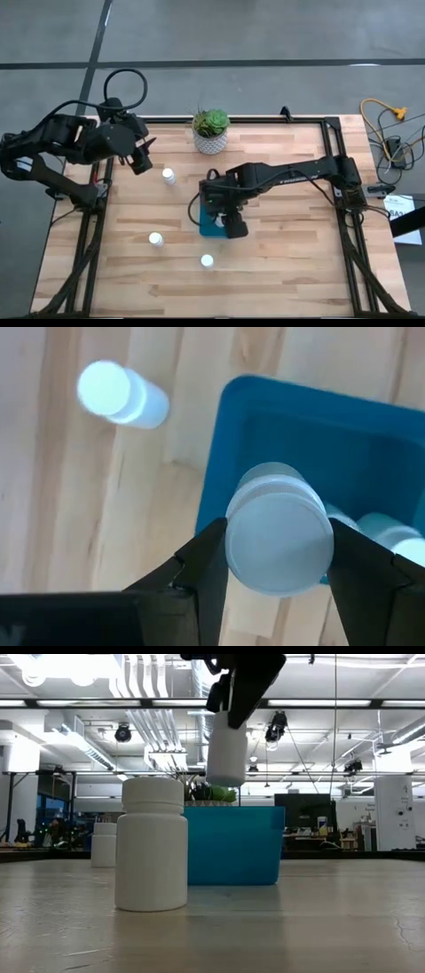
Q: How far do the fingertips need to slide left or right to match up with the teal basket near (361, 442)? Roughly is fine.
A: Just about 82mm to the right.
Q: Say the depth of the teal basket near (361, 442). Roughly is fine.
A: I'd say 251mm.
